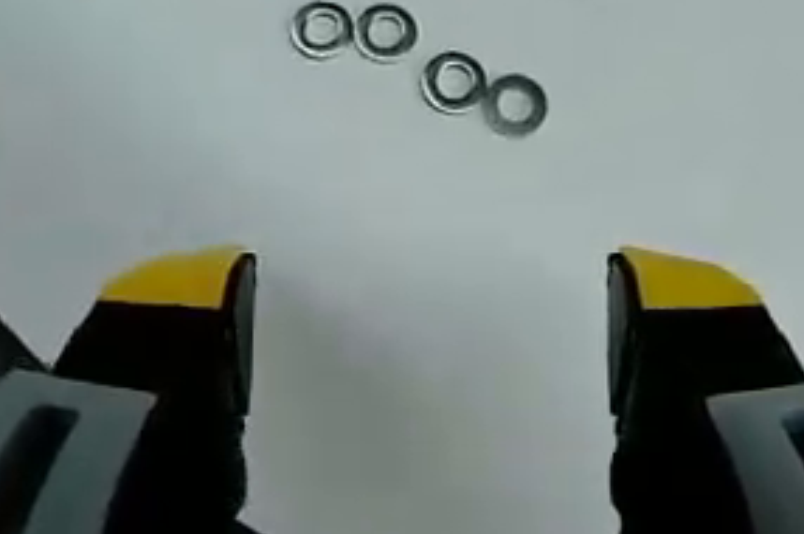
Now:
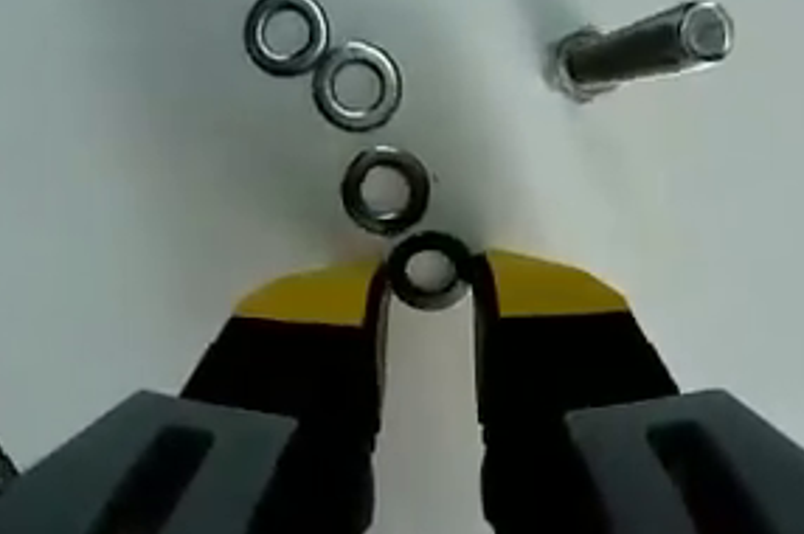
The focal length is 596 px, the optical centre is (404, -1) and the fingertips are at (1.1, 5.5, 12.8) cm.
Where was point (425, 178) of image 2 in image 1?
[464, 59]
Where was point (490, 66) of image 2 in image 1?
out of view
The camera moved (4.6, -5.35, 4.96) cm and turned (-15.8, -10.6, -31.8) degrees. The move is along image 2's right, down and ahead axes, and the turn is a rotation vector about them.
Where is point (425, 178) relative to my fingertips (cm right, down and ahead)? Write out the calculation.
Match in image 1: (464, 59)
Lens distortion: small
Corrected for the turn = (464, 59) rotated by (15.8, 10.6, 31.8) degrees = (577, -45)
Shift in y = -45 - 178 = -223 px
Pixels from centre = -45 - (-1) = -44 px
Depth = (focal length * move down - pixels from centre * move ahead) / shift = (596 * (-5.35) - (-44) * 4.96) / (-223) = (-3188.6 - (-218.24)) / (-223) = -2970.36 / (-223) = 13.3 cm
Right of the camera = (x - centre x) * depth / focal length = (425 - 404) * 13.3 / 596 = 0.5 cm
Down from the camera = (y - centre y) * depth / focal length = (178 - (-1)) * 13.3 / 596 = 4.0 cm
Offset = (right, down, depth) - fingertips = (0.5, 4.0, 13.3) - (1.1, 5.5, 12.8) = (-0.6, -1.5, 0.5) cm
Between the fingers? maybe
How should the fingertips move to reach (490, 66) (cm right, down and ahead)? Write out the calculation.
Match in image 1: out of view, so can't triangulate
Depth by eye ≈ 13.3 cm
Right of the camera = (x - centre x) * depth / focal length = (490 - 404) * 13.3 / 596 = 1.9 cm
Down from the camera = (y - centre y) * depth / focal length = (66 - (-1)) * 13.3 / 596 = 1.5 cm
Offset = (right, down, depth) - fingertips = (1.9, 1.5, 13.3) - (1.1, 5.5, 12.8) = (0.8, -4.0, 0.5) cm
Between the fingers? no
